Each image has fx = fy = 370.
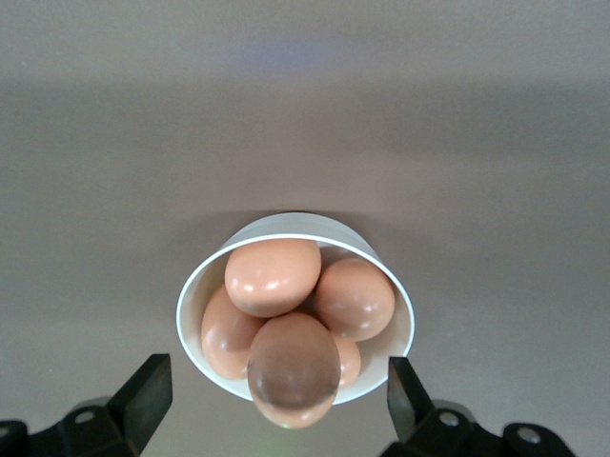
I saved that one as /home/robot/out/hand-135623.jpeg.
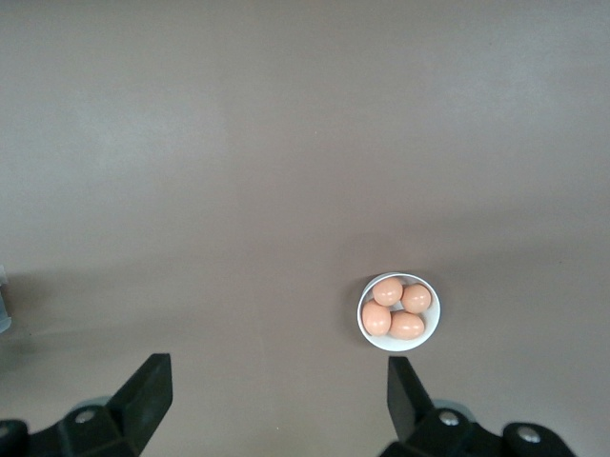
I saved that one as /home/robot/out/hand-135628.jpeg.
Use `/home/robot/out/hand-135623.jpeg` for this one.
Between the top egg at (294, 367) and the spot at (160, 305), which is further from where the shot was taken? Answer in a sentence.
The spot at (160, 305), it's more distant.
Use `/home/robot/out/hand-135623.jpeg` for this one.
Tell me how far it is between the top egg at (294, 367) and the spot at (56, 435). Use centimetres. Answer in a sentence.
It comes to 8.1 cm.
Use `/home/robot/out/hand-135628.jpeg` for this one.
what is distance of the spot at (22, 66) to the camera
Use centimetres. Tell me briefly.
Close to 51.2 cm.
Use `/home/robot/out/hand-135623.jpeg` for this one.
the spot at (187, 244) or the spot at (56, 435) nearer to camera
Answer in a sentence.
The nearer one is the spot at (56, 435).
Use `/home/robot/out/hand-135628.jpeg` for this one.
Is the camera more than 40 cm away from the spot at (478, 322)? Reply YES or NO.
YES
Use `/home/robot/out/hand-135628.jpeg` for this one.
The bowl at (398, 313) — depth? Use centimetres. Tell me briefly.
52.7 cm.
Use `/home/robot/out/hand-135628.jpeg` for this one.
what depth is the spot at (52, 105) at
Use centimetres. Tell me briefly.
Roughly 52.0 cm.
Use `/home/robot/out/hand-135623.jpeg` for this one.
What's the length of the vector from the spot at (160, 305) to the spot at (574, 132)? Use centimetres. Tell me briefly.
roughly 25.0 cm
